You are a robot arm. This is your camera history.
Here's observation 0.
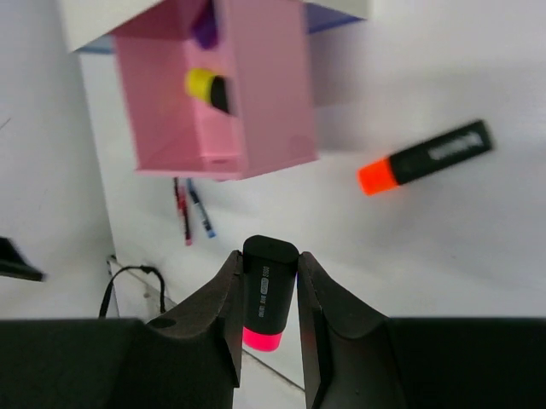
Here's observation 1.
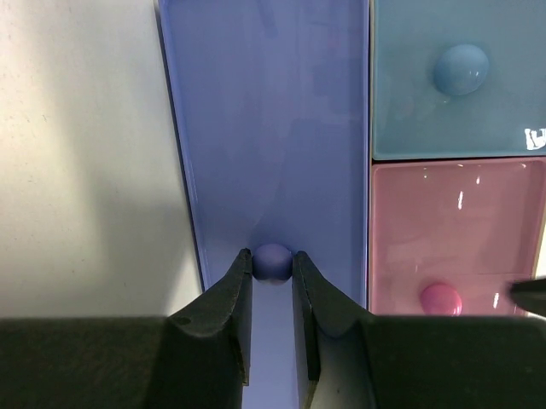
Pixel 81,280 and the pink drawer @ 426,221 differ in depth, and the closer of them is pixel 81,280.
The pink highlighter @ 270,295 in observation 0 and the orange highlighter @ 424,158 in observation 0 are 18 cm apart.
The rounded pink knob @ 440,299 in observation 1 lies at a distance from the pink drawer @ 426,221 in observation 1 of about 4 cm.
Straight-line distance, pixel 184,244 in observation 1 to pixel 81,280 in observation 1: 6 cm.
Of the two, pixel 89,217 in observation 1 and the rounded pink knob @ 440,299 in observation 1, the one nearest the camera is pixel 89,217 in observation 1.
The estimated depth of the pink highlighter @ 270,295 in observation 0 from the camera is 14 cm.
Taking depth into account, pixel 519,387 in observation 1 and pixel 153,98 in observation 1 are 13 cm apart.
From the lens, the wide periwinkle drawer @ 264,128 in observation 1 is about 13 cm away.
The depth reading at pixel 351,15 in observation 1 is 12 cm.
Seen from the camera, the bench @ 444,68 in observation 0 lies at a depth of 24 cm.
